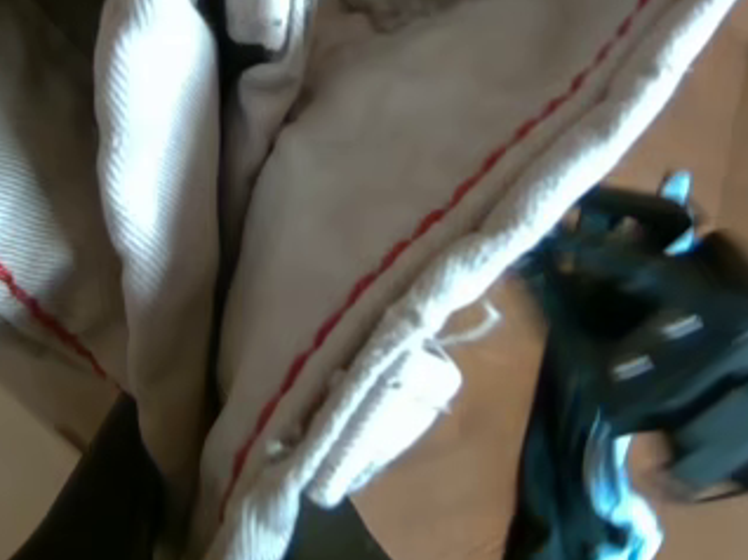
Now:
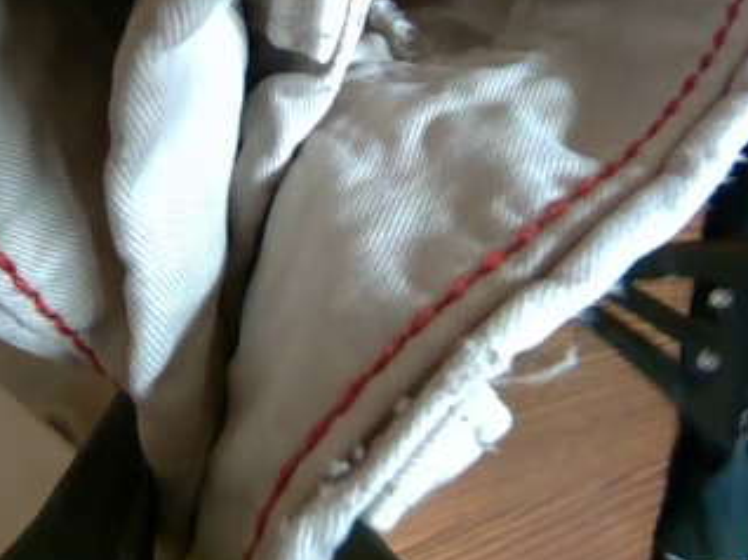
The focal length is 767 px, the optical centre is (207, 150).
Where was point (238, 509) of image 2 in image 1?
on the gripper
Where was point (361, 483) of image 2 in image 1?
on the gripper
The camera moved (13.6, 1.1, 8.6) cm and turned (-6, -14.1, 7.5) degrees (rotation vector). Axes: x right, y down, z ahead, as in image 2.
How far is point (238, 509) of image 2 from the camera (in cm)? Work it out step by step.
Match in image 1: it moves with the camera, so can't triangulate
Estimated depth ~ 7.9 cm
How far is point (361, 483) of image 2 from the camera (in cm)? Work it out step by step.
Match in image 1: it moves with the camera, so can't triangulate
Estimated depth ~ 6.8 cm
